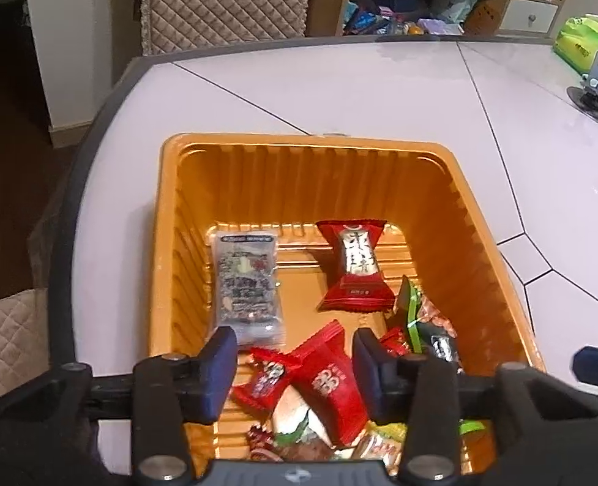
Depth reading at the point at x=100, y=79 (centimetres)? 128.9 cm.
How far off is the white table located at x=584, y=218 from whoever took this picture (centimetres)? 42.8 cm.
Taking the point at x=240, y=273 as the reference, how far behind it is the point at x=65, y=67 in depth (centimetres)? 91.2 cm.
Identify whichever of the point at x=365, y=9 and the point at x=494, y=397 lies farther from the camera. The point at x=365, y=9.
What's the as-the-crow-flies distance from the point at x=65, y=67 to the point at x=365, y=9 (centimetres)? 93.0 cm.
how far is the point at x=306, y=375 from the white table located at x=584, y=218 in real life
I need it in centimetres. 36.5 cm.
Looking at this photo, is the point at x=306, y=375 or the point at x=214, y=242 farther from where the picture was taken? The point at x=214, y=242.
